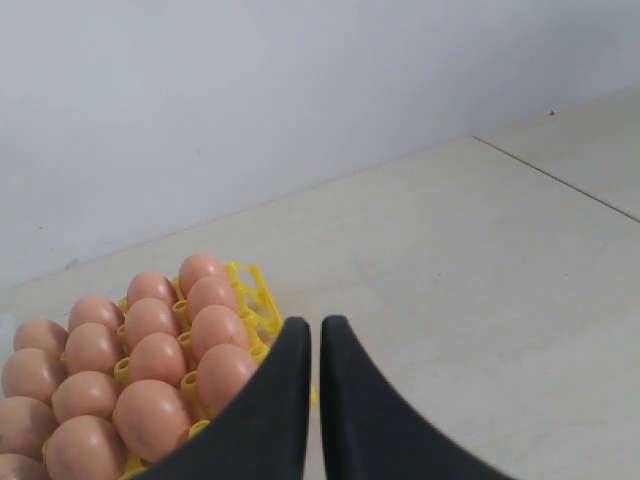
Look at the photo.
I need to know: is pixel [163, 417] over 50 centimetres from the camera? Answer yes or no. No
Check whether the distance from the camera to pixel [635, 331] exceeds 80 centimetres. Answer yes or no. No
distance pixel [163, 417] and pixel [83, 355]
I need it in centimetres. I get 11.0 centimetres.
